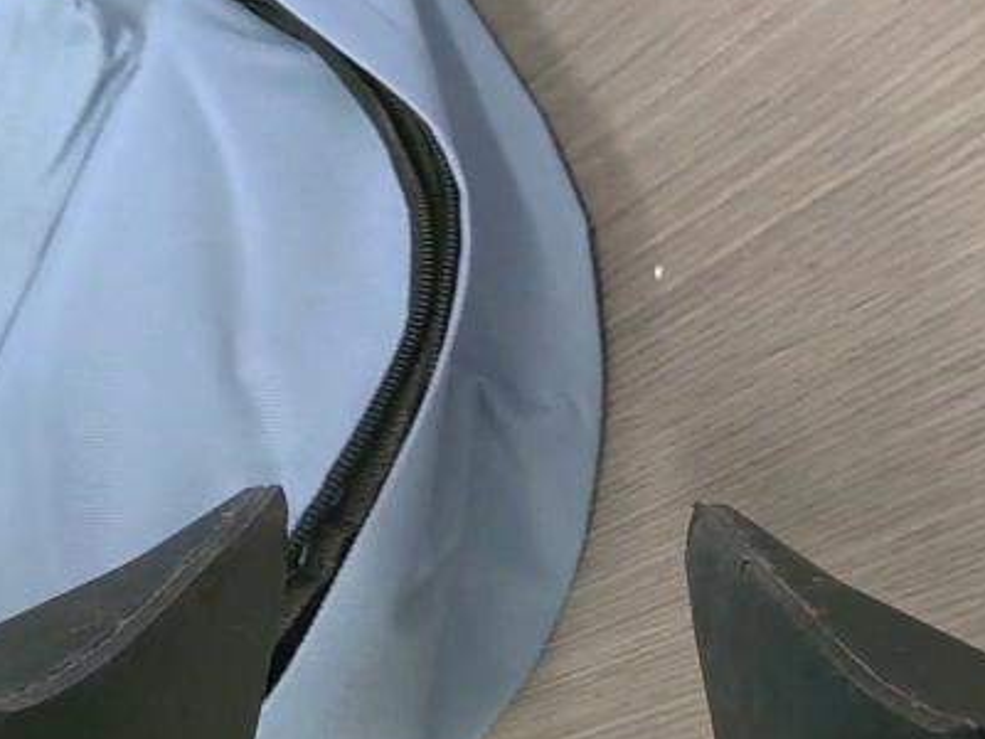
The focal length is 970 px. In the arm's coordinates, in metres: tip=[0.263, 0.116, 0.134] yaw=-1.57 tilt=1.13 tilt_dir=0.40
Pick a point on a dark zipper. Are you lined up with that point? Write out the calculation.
Dark zipper: pixel (336, 513)
Going straight down, the gripper lands at: (792, 523)
Gap right in the image ~ -0.056 m
Gap up in the image ~ 0.001 m
Image right, in the arm's axes = (cos(yaw), sin(yaw)) = (cos(-1.57), sin(-1.57)) = (0.001, -1.000)
Image up, in the arm's axes = (-sin(yaw), cos(yaw)) = (1.000, 0.001)
Move = gap right * image right + gap up * image up = -0.056 * (0.001, -1.000) + 0.001 * (1.000, 0.001) = (0.001, 0.056) m
Goal = tip + move = (0.263, 0.116) + (0.001, 0.056) = (0.264, 0.172) m
Length of the move = sqrt(0.001**2 + 0.056**2) = 0.056 m
Lined up (within 0.02 m)? 0.056 >= 0.02, so no
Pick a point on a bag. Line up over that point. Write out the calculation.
Bag: pixel (161, 198)
Going straight down, the gripper lands at: (792, 523)
Gap right in the image ~ -0.128 m
Gap up in the image ~ 0.083 m
Image right, in the arm's axes = (cos(yaw), sin(yaw)) = (cos(-1.57), sin(-1.57)) = (0.001, -1.000)
Image up, in the arm's axes = (-sin(yaw), cos(yaw)) = (1.000, 0.001)
Move = gap right * image right + gap up * image up = -0.128 * (0.001, -1.000) + 0.083 * (1.000, 0.001) = (0.083, 0.128) m
Goal = tip + move = (0.263, 0.116) + (0.083, 0.128) = (0.346, 0.244) m
Length of the move = sqrt(0.083**2 + 0.128**2) = 0.153 m
Already lined up (within 0.02 m)? 0.153 >= 0.02, so no
